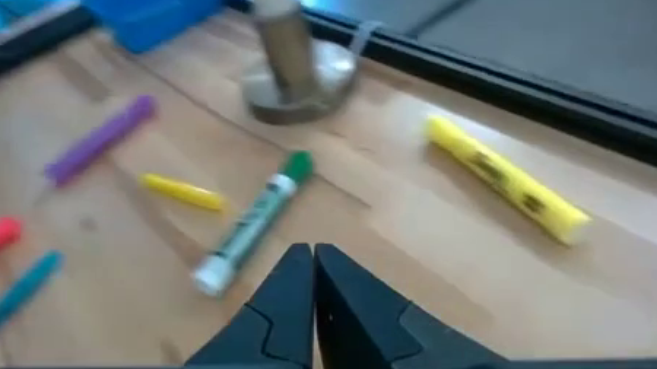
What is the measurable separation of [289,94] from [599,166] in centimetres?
22.0

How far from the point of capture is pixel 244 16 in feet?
1.820

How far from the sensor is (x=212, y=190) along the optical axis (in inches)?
13.66

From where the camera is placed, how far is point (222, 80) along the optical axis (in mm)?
456

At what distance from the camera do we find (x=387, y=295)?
80mm

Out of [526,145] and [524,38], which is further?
[524,38]

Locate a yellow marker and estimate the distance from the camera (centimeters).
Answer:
[507,181], 28.9 centimeters

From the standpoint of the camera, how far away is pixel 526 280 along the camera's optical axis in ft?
0.848

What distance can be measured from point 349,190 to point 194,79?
0.234m

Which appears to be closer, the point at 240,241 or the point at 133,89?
the point at 240,241

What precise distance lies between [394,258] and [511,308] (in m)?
0.065

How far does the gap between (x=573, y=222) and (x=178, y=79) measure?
375mm

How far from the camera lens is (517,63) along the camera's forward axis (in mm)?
1864

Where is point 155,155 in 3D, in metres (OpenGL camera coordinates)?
(-0.147, 0.025, -0.389)

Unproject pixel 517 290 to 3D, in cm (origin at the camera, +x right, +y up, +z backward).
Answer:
(9.6, -5.5, -25.5)

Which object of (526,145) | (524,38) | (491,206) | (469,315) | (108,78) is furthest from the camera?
(524,38)

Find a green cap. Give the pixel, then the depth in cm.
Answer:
(298, 166), 32.8 cm

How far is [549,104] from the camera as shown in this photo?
328mm

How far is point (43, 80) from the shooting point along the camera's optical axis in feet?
1.770
